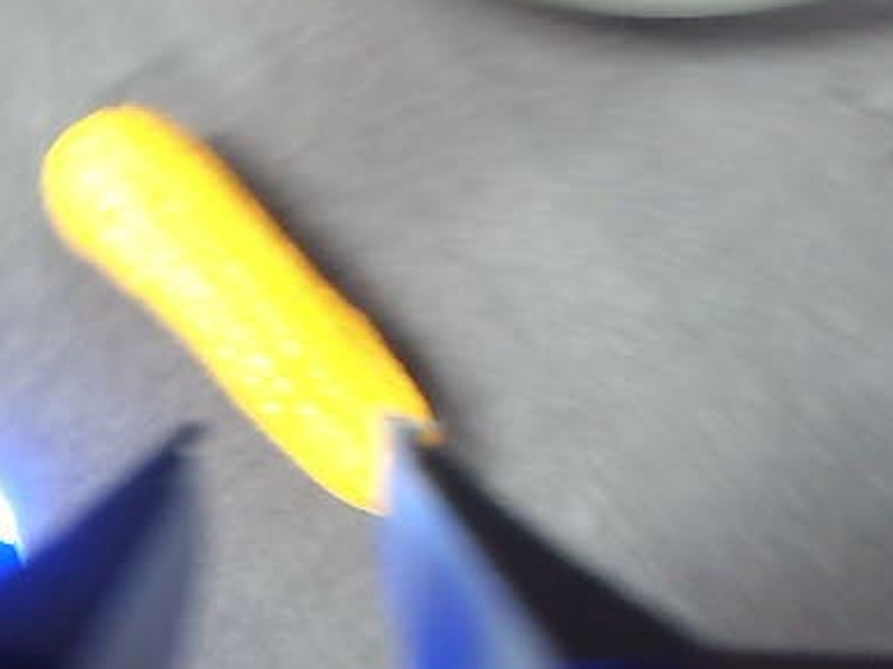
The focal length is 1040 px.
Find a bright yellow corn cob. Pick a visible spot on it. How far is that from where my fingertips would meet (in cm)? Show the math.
Where the fingertips would meet: pixel (308, 445), depth ≈ 13.4 cm
Bright yellow corn cob: pixel (139, 195), depth ≈ 27.3 cm
Forward = object depth - fingertip depth = 27.3 - 13.4 = 13.9 cm
Right of the fingertips ≈ -4.4 cm
Down from the fingertips ≈ -3.9 cm
Distance = sqrt(forward^2 + right^2 + down^2) = sqrt(13.9^2 + (-4.4)^2 + (-3.9)^2) = 15.1 cm
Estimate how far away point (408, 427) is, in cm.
26.7
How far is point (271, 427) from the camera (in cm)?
26.9
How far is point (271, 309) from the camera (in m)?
0.265
